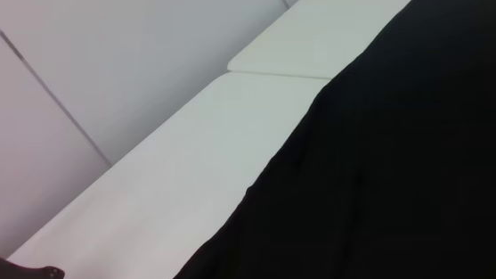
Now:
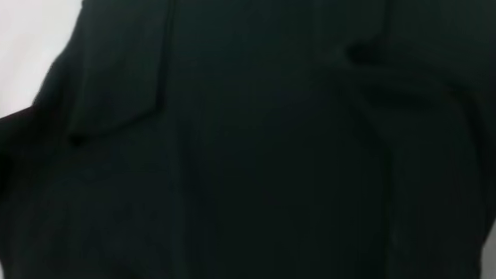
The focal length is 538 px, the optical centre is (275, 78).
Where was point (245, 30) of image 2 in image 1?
out of view
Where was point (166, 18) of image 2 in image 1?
[343, 254]
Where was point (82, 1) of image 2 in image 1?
[244, 187]
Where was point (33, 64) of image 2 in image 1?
[176, 236]
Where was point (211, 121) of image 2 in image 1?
out of view
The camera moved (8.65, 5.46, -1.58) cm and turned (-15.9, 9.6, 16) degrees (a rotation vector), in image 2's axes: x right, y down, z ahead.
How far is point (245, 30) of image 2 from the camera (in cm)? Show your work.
Match in image 1: out of view, so can't triangulate
Estimated depth ~ 36.7 cm
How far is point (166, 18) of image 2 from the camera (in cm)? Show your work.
Match in image 1: (343, 254)
Lens distortion: small
Corrected for the turn = (343, 254) rotated by (15.9, -9.6, -16) degrees = (275, 88)
Shift in x = 275 - 166 = 109 px
Pixels from centre = 275 - 275 = 0 px
Depth = (focal length * move right - pixels from centre * move ahead) / shift = (538 * 8.65 - 0 * (-1.58)) / 109 = (4653.7 - 0) / 109 = 4653.7 / 109 = 42.7 cm
